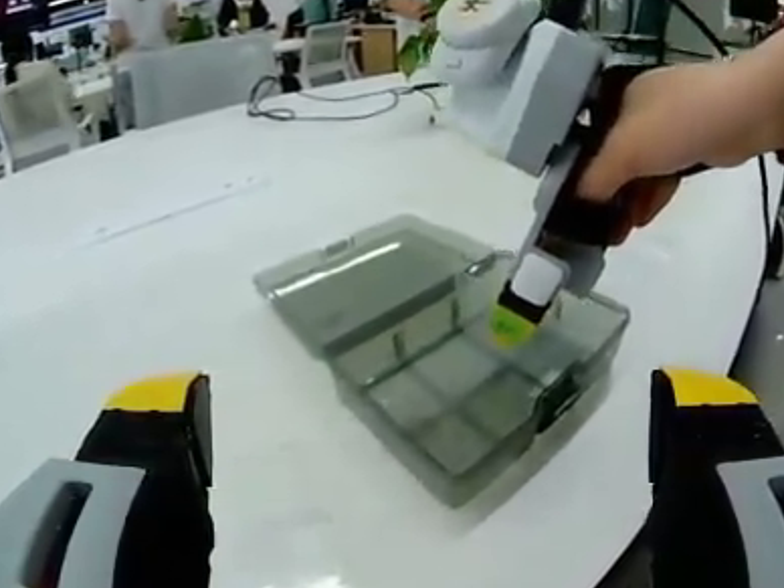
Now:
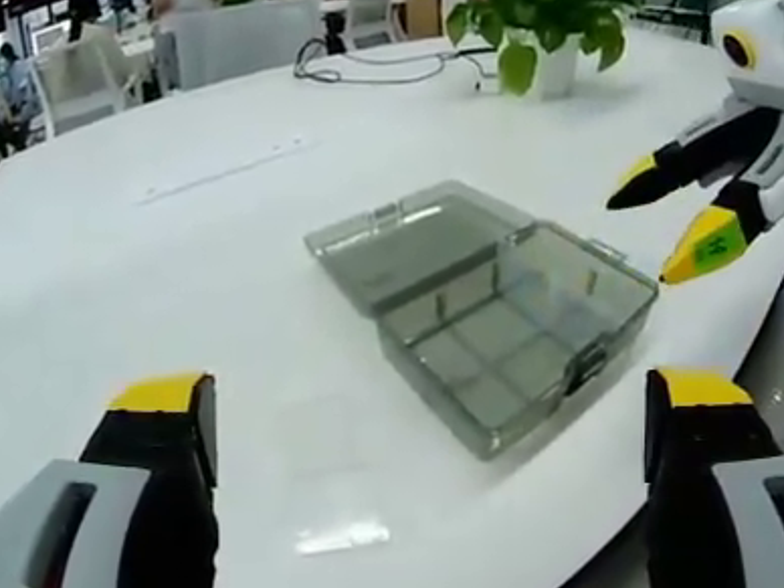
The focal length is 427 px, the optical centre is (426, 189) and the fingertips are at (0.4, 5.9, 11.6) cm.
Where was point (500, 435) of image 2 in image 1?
[467, 480]
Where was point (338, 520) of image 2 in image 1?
[300, 575]
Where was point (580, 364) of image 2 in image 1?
[551, 399]
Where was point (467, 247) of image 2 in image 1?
[424, 281]
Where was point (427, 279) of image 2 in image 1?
[383, 317]
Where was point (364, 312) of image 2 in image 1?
[317, 354]
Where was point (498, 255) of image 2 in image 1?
[456, 289]
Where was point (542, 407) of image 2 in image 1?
[512, 447]
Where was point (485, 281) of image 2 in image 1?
[445, 317]
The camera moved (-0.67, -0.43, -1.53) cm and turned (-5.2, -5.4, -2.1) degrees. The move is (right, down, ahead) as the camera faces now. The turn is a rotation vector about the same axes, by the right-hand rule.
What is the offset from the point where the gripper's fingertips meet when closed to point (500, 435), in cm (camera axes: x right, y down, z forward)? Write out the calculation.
Match in image 1: (467, 480)
Lens distortion: too large to triangulate
Depth ≈ 18.3 cm
Right of the camera ≈ 3.6 cm
Down from the camera ≈ 12.1 cm
Offset = (right, down, depth) − fingertips = (3.6, 12.1, 18.3) − (0.4, 5.9, 11.6) = (3.2, 6.2, 6.7) cm
Is that point where the fingertips would close? no
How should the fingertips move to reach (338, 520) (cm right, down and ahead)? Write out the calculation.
Match in image 1: (300, 575)
Lens distortion: too large to triangulate
Depth ≈ 16.9 cm
Right of the camera ≈ -4.6 cm
Down from the camera ≈ 17.2 cm
Offset = (right, down, depth) − fingertips = (-4.6, 17.2, 16.9) − (0.4, 5.9, 11.6) = (-5.0, 11.3, 5.3) cm
Is that point where the fingertips would close? no
